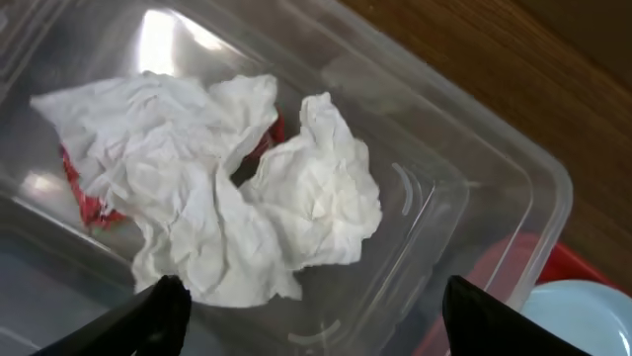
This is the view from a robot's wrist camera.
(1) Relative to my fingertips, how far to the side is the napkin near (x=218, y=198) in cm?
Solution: About 5.9cm left.
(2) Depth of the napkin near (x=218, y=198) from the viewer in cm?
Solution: Its depth is about 19.4cm.
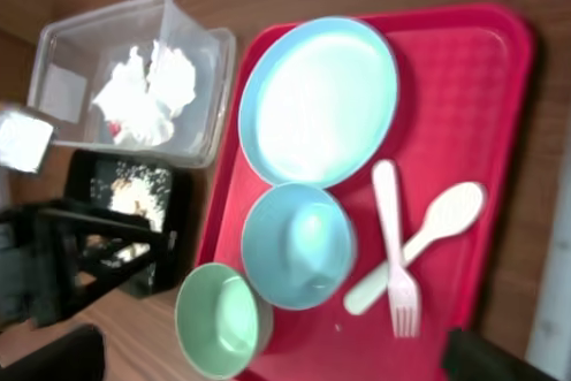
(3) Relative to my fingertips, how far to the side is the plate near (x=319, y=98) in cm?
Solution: About 4.7cm right.
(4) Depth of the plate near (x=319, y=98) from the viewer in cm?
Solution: Its depth is about 40.3cm.
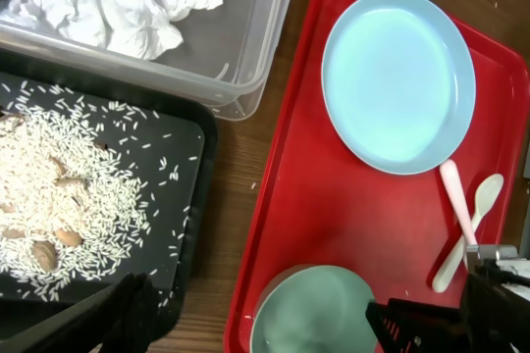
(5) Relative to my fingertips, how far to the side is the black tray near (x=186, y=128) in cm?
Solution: About 10.5cm left.
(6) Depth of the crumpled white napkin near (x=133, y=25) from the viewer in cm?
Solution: Its depth is about 24.1cm.
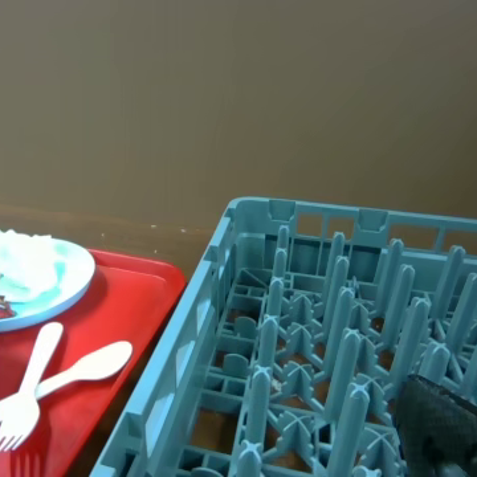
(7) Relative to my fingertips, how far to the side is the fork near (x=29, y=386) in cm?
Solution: About 12.5cm left.
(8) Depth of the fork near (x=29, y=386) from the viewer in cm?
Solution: Its depth is about 32.8cm.
